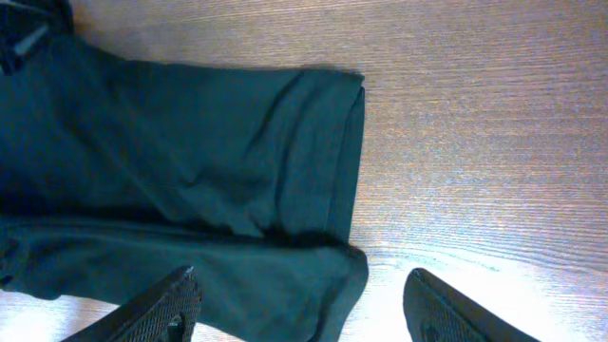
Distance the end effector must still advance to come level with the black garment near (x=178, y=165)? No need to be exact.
Roughly 10 inches.
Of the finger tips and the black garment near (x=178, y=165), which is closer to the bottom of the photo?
The finger tips.
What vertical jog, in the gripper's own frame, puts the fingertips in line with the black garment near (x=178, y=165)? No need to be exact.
Down 3 inches.
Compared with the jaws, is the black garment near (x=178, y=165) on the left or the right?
Left.
